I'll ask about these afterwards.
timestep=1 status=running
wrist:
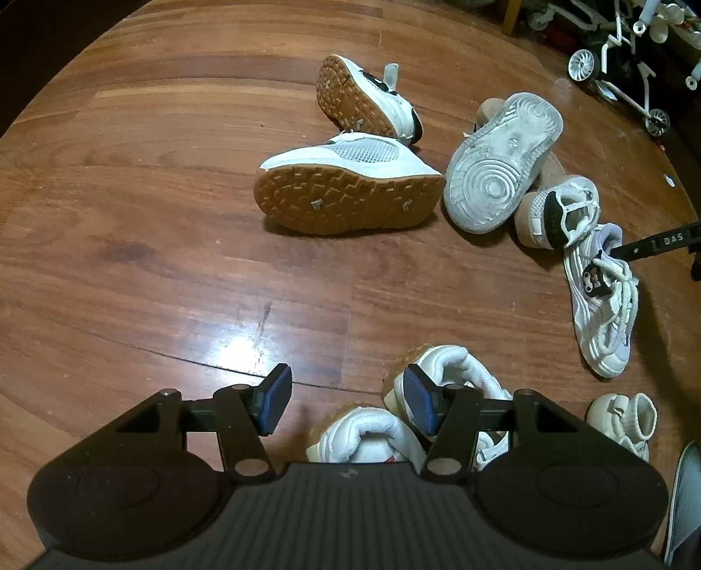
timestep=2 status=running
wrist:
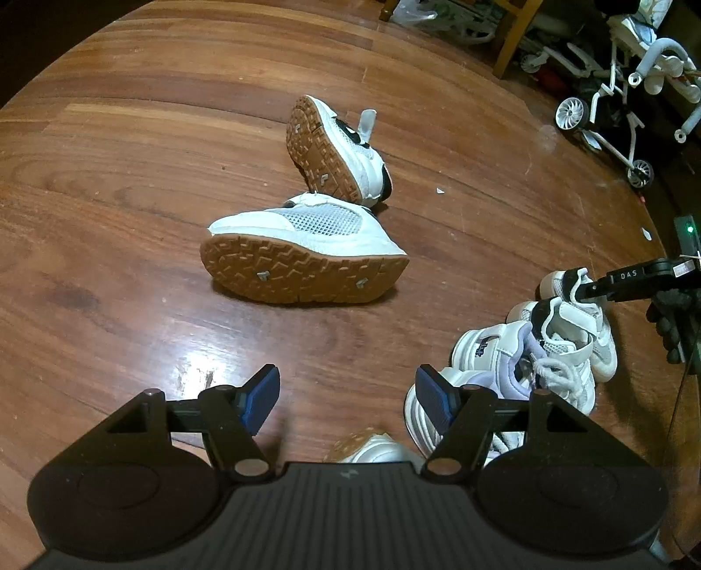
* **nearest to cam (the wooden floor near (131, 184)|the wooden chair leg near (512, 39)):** The wooden floor
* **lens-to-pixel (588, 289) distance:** 31.0 centimeters
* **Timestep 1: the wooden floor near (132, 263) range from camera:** 24.9 centimeters
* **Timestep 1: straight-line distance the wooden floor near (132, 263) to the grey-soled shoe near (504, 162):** 36.1 centimeters
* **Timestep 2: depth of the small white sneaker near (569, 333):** 29.1 centimeters
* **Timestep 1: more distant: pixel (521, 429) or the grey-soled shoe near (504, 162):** The grey-soled shoe near (504, 162)
